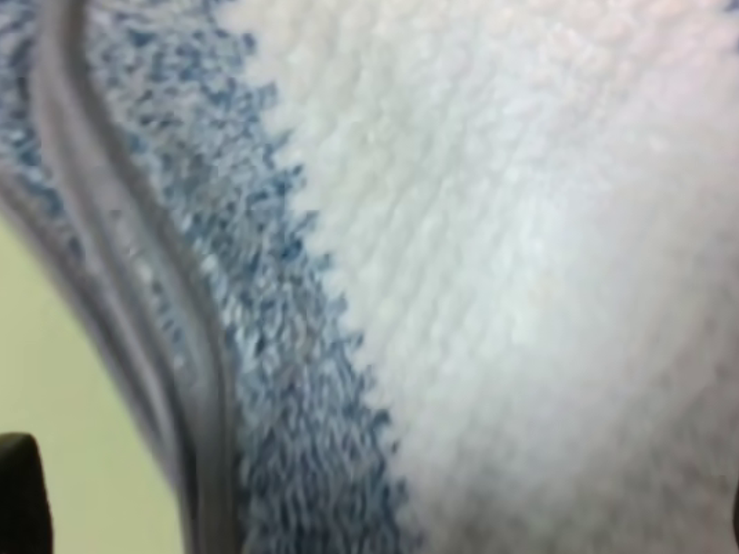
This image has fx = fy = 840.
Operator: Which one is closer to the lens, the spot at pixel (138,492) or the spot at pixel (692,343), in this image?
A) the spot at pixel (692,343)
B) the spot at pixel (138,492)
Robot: A
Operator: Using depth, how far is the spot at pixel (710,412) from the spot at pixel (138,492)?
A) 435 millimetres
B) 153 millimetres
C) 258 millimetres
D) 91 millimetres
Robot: B
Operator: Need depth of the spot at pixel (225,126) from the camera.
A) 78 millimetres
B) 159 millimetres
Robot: B
